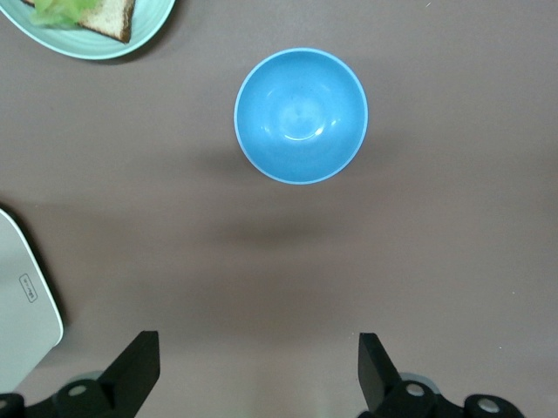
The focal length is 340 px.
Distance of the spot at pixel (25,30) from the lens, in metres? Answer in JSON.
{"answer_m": 0.332}
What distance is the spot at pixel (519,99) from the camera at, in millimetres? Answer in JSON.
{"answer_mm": 383}
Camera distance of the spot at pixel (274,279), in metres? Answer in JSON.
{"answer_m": 0.464}
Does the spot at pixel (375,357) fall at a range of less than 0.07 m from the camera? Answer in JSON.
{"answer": false}
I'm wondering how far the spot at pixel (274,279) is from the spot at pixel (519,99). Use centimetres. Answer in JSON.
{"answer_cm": 36.7}
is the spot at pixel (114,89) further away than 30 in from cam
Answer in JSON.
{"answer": false}
